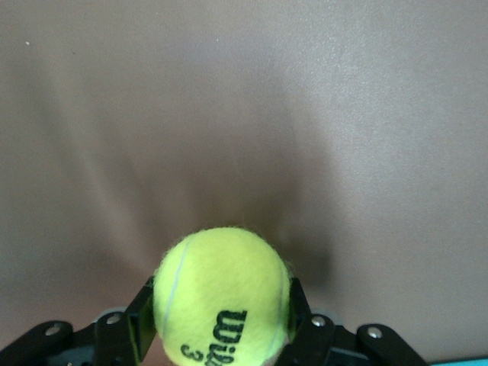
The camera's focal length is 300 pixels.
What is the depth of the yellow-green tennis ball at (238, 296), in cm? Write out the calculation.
Actual size ≈ 6.0 cm
Edges: (154, 296), (288, 296)
Apparent size = 288 − 154 = 134 px
Distance from the camera = focal length × actual size / apparent size = 300 × 6.0 / 134 = 13.4 cm
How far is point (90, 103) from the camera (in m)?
0.163
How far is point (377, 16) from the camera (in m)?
0.136
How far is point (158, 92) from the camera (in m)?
0.157
